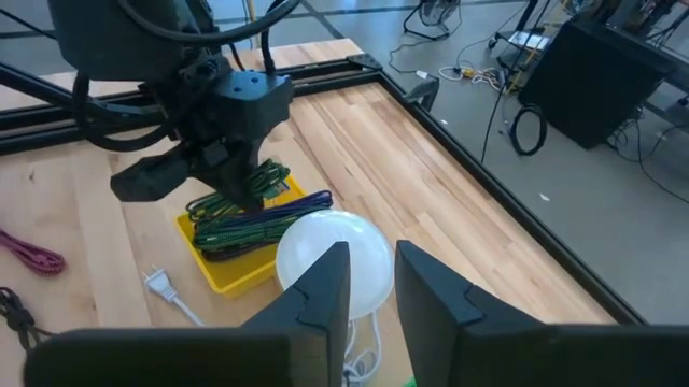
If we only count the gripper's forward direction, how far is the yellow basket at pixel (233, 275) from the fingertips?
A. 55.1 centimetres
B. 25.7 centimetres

B.

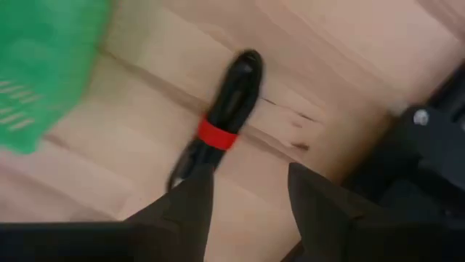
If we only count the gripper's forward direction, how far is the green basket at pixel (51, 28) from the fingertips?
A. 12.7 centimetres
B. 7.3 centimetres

B.

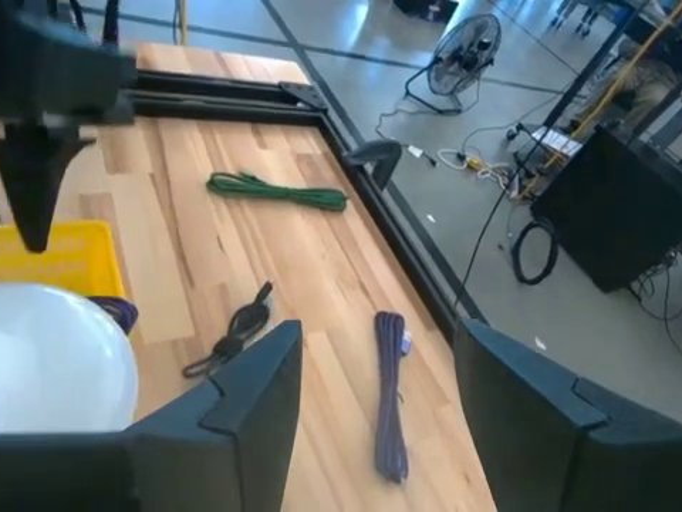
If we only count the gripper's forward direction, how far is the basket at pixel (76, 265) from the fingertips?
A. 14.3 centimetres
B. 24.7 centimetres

B.

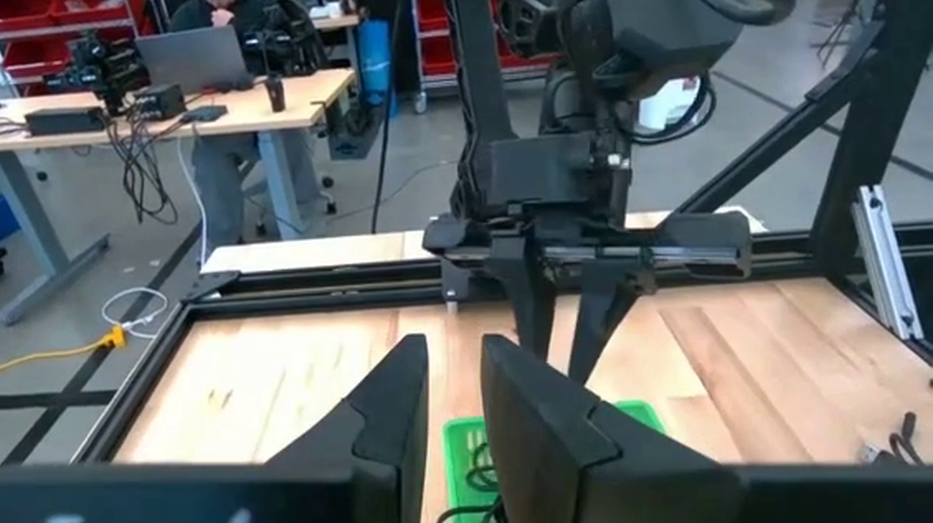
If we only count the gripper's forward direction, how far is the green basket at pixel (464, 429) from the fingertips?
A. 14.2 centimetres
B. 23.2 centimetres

B.

